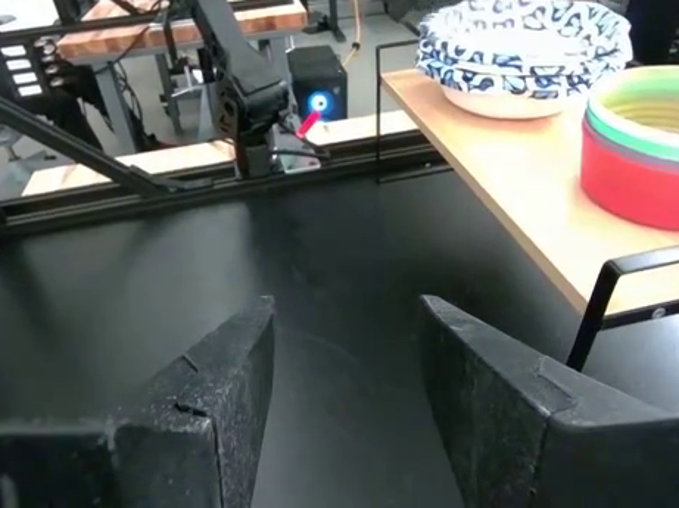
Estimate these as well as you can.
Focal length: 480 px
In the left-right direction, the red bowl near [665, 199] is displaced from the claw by 19.8 cm to the right.
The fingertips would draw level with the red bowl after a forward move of 17.6 cm.
